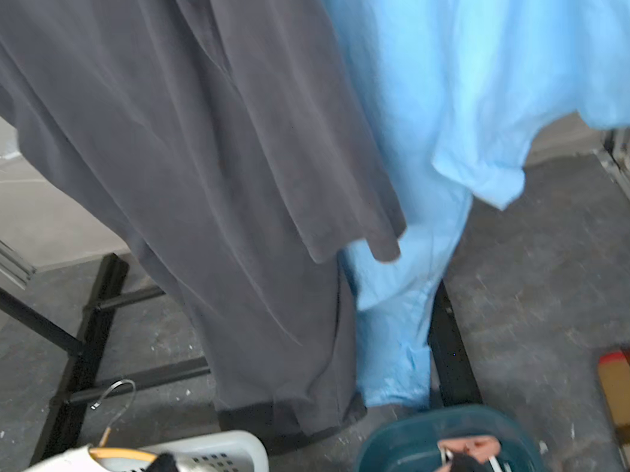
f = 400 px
the spot at (369, 471) depth value: 394 millimeters
depth order the spot at (29, 18) vs the spot at (99, 335) - farther: the spot at (99, 335)
the spot at (360, 81) depth value: 256 millimeters
distance to the spot at (93, 282) minus distance to the spot at (602, 96): 613 millimeters
straight-line distance the spot at (360, 81) to the spot at (71, 223): 745 millimeters
spatial distance the spot at (93, 282) to the spot at (99, 335): 157 millimeters
sensor-to-spot at (71, 223) distance: 799 millimeters
straight-line distance the spot at (29, 18) to the spot at (602, 96): 378 millimeters
